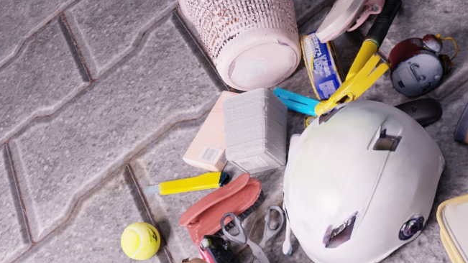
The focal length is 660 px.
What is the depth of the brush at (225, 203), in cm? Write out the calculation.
Opposite edges: (188, 232), (258, 179)
Real size parallel to the image plane ≈ 14.4 cm
Apparent size = √((258 - 188)² + (232 - 179)²) = 88 px
Distance = focal length · real size / apparent size = 660 · 14.4 / 88 = 108.0 cm
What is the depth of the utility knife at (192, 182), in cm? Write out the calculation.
Opposite edges: (144, 190), (230, 177)
Real size parallel to the image plane ≈ 15.7 cm
Apparent size = √((230 - 144)² + (190 - 177)²) = 87 px
Distance = focal length · real size / apparent size = 660 · 15.7 / 87 = 119.1 cm
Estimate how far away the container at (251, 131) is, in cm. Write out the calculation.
Opposite edges: (255, 89), (255, 173)
Real size parallel to the image plane ≈ 14.3 cm
Apparent size = 173 - 89 = 84 px
Distance = focal length · real size / apparent size = 660 · 14.3 / 84 = 112.4 cm
